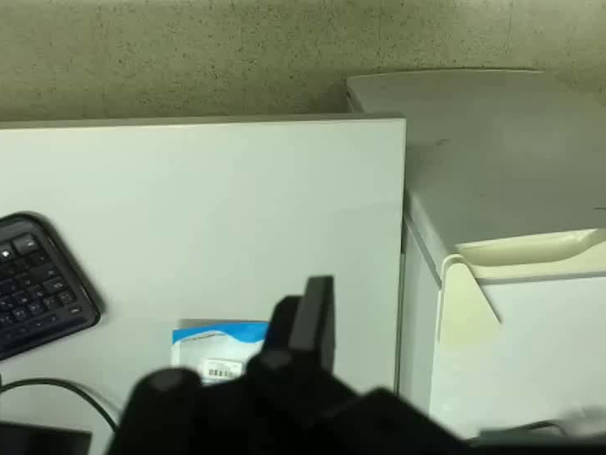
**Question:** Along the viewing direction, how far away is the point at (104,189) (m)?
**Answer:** 0.753 m

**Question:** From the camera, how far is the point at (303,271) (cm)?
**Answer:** 81.5 cm

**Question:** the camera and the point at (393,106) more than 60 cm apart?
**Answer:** yes

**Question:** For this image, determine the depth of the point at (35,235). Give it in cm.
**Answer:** 76.0 cm

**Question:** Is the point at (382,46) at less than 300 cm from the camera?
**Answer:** yes

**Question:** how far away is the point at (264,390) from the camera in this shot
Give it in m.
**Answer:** 0.110 m

